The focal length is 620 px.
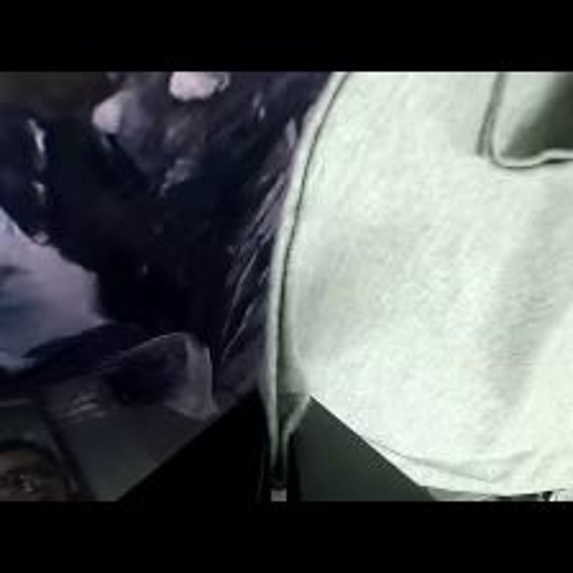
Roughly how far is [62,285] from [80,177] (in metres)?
0.03

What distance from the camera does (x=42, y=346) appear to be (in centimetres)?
15.9

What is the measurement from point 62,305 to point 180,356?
1.82 inches

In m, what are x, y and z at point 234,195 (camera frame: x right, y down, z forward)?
(-0.010, -0.029, 0.175)

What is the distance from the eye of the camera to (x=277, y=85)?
165mm

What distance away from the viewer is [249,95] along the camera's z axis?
0.530ft

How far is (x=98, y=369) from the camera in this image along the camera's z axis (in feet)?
0.57

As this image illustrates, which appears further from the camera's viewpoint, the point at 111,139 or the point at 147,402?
the point at 147,402

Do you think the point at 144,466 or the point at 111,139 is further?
the point at 144,466

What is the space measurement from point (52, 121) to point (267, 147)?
0.06 metres

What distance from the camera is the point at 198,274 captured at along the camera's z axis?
0.594ft

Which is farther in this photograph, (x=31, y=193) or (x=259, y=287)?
(x=259, y=287)

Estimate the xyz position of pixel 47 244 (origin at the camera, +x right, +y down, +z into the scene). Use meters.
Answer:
(-0.053, -0.013, 0.148)

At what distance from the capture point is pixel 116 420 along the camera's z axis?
0.19 m

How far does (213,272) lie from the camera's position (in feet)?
0.60

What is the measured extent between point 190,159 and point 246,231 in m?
0.03

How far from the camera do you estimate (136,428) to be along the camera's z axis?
19.6 centimetres

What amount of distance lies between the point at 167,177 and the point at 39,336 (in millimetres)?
52

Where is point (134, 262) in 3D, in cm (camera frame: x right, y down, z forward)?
(-3.6, -0.9, 16.5)

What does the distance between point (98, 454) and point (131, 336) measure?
42mm

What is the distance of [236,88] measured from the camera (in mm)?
159
